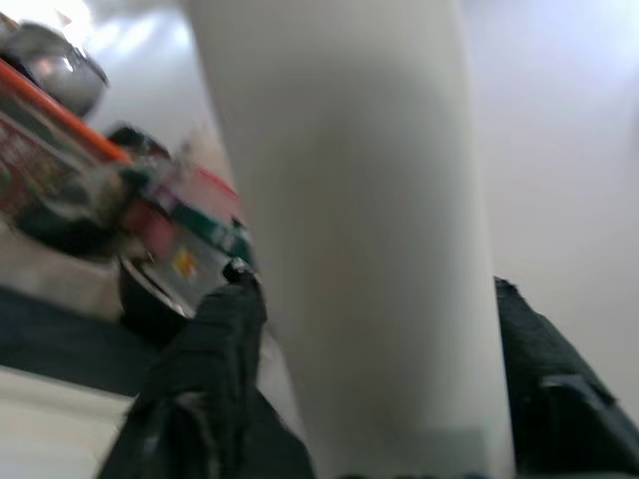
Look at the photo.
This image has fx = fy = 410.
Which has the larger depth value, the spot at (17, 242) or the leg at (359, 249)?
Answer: spot at (17, 242)
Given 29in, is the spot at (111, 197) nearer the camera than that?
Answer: no
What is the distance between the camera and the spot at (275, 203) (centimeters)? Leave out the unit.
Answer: 6.4
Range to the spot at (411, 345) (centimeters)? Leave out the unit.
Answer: 6.1
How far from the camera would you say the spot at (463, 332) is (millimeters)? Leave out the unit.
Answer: 61
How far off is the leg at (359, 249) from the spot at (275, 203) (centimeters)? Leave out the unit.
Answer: 1.5
